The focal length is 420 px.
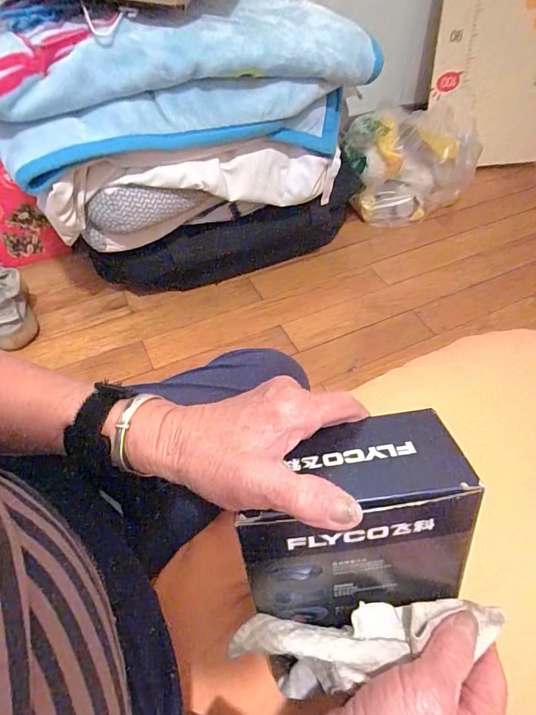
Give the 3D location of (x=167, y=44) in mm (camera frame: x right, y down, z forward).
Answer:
(-151, -472, 640)

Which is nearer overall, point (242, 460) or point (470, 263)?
point (242, 460)

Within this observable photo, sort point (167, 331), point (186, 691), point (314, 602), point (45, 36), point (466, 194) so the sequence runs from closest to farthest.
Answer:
point (314, 602) < point (186, 691) < point (45, 36) < point (167, 331) < point (466, 194)

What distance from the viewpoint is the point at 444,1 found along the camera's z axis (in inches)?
41.53

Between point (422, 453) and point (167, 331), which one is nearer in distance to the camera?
point (422, 453)

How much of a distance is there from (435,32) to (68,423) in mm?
1416

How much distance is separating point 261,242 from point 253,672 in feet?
2.808

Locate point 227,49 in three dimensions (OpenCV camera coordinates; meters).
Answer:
(-0.062, -0.475, 0.655)

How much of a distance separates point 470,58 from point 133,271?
1090 mm

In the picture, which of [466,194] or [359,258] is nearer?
[359,258]

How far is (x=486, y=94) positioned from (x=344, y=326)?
0.885 m

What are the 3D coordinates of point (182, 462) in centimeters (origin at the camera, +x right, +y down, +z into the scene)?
(-5.0, 6.1, 24.6)

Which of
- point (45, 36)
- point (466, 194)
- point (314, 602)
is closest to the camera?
point (314, 602)

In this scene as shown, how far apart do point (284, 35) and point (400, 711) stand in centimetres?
84.7

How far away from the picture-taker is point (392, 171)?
3.656ft

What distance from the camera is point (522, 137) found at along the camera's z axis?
52.00 inches

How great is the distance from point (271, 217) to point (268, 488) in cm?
82.7

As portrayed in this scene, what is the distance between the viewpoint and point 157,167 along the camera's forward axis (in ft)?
2.364

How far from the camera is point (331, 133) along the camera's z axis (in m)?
0.839

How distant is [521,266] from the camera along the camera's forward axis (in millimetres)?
1092

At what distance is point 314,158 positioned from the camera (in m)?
0.841

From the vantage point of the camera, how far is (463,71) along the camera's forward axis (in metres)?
1.190

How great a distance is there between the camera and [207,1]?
823mm
